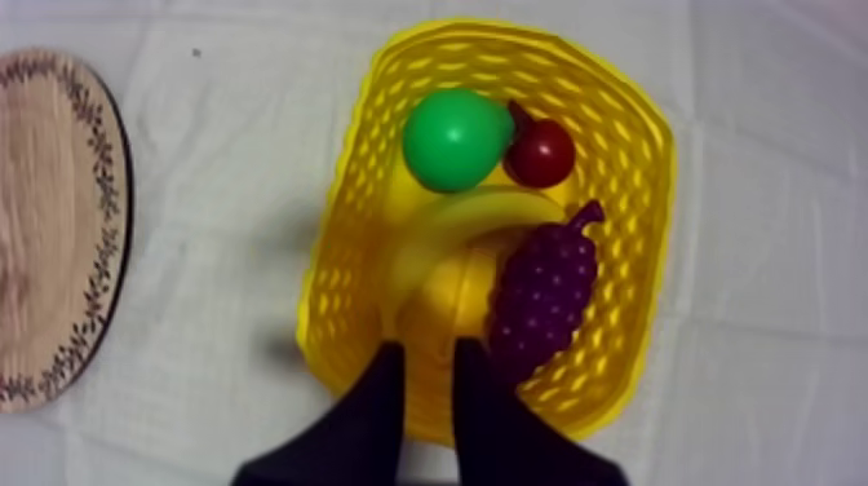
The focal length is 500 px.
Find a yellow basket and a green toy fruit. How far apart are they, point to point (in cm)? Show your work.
Yellow basket: pixel (495, 58), depth ≈ 28.0 cm
Green toy fruit: pixel (459, 127), depth ≈ 28.8 cm
Difference across the image ≈ 4.6 cm
Depth difference = 28.8 - 28.0 = 0.8 cm
Total distance = sqrt(difference across the image^2 + depth difference^2) = sqrt(4.6^2 + 0.8^2) = 4.7 cm
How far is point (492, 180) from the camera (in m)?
0.335
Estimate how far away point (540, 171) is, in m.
0.317
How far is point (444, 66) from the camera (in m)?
0.280
